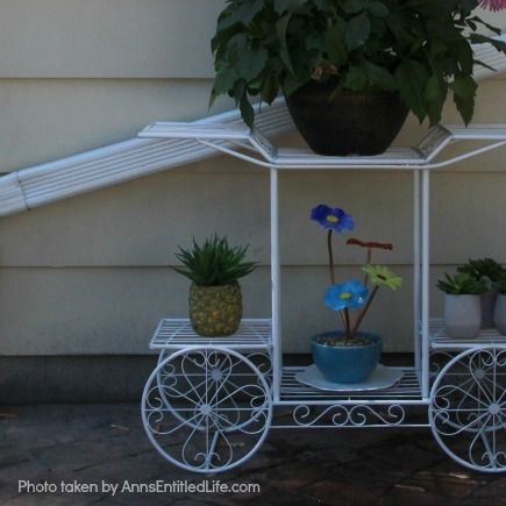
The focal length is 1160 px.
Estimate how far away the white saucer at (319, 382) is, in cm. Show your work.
Opposite edges: (295, 376), (403, 376)
True size ≈ 29.5 cm
Apparent size = 403 - 295 = 108 px
Depth = focal length × true size / apparent size = 1160 × 29.5 / 108 = 316.9 cm
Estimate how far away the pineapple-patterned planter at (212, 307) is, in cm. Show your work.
Opposite edges: (188, 310), (242, 310)
True size ≈ 14.8 cm
Apparent size = 242 - 188 = 54 px
Depth = focal length × true size / apparent size = 1160 × 14.8 / 54 = 317.9 cm
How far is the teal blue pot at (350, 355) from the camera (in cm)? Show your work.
Opposite edges: (312, 355), (381, 355)
True size ≈ 18.7 cm
Apparent size = 381 - 312 = 69 px
Depth = focal length × true size / apparent size = 1160 × 18.7 / 69 = 314.4 cm
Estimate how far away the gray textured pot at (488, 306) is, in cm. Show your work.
Opposite edges: (489, 289), (486, 329)
True size ≈ 11.2 cm
Apparent size = √((489 - 486)² + (329 - 289)²) = 40 px
Depth = focal length × true size / apparent size = 1160 × 11.2 / 40 = 324.8 cm
